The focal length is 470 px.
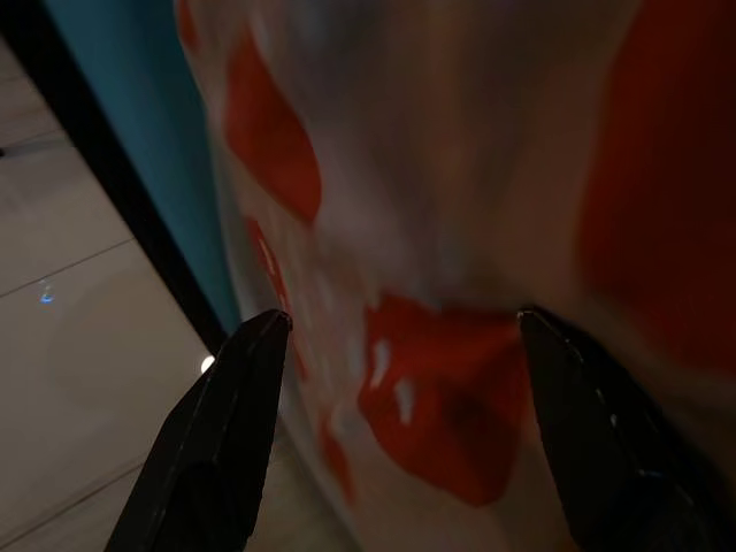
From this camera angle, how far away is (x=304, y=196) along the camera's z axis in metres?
0.138

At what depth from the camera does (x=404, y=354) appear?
0.140 metres

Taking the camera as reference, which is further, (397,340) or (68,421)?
(68,421)

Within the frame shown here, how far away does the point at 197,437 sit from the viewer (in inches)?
2.70

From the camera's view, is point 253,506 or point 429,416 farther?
point 429,416

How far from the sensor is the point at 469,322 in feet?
0.373

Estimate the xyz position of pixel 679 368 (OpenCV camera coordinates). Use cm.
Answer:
(4.8, 1.5, 7.3)

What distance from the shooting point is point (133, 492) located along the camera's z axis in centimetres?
6.3

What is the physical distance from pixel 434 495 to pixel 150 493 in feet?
0.369

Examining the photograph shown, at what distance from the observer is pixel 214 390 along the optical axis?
0.249 feet

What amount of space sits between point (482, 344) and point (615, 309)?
38 mm

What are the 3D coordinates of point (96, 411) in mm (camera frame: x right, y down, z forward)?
(-496, 249, 836)

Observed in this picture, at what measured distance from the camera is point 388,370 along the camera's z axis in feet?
0.495

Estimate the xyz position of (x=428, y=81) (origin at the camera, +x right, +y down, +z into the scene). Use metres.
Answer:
(0.010, -0.035, 0.085)

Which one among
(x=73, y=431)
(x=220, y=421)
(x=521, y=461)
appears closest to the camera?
(x=220, y=421)

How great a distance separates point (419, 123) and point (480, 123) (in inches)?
0.57

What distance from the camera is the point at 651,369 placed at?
0.252ft

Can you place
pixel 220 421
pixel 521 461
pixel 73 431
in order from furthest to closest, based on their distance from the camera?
pixel 73 431
pixel 521 461
pixel 220 421

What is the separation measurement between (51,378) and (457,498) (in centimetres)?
94.4

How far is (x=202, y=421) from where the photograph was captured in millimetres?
71

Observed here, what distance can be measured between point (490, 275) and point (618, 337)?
2.9 cm

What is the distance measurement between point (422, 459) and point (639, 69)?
12.3cm

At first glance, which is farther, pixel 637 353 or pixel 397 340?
pixel 397 340
